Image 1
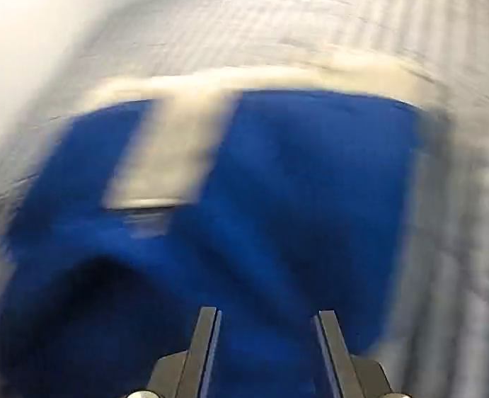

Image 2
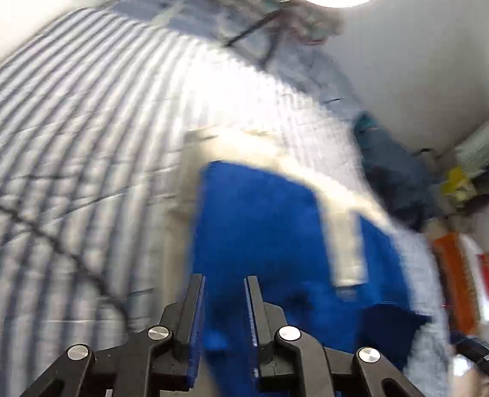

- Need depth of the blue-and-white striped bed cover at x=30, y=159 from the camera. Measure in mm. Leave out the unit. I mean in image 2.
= 166
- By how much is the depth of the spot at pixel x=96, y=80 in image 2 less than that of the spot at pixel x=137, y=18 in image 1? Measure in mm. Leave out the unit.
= 407
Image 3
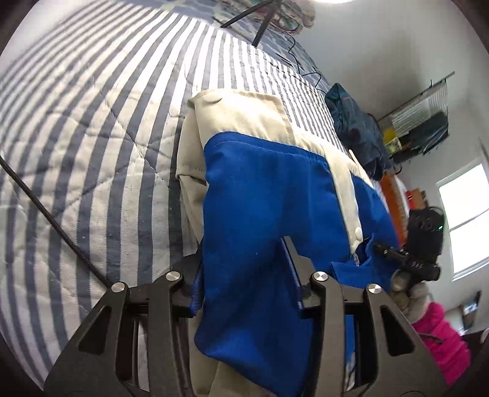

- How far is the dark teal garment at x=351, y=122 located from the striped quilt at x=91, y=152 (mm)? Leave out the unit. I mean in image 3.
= 506
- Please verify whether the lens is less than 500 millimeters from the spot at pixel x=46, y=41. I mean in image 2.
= yes
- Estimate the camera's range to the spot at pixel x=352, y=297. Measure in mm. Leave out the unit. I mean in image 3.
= 62
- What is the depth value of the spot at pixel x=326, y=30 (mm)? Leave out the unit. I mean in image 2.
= 956
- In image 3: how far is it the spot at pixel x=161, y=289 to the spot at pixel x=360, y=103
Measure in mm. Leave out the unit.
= 2347
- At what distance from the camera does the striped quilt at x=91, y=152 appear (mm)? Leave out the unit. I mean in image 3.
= 90
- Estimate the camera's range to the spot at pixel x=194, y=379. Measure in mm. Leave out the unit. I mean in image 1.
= 84
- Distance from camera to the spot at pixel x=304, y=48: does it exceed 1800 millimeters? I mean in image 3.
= no
